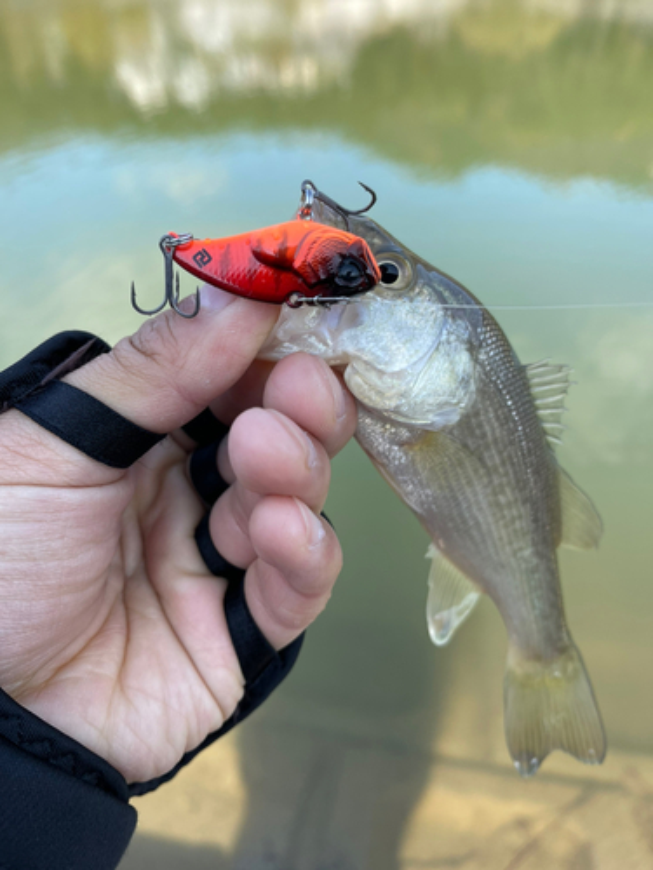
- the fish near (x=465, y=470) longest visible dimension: 191 millimeters
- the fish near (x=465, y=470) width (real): 50 millimeters
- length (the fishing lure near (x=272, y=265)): 50 millimeters
